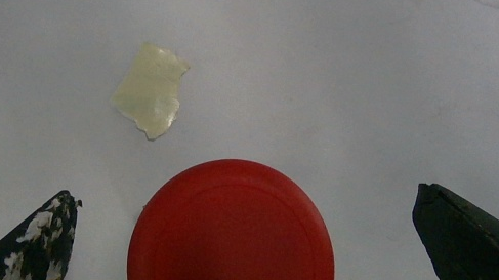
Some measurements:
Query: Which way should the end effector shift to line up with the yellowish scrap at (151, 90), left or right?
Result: left
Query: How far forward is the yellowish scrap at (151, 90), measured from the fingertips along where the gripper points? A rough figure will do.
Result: 6 cm
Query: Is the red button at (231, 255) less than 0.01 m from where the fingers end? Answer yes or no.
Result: no
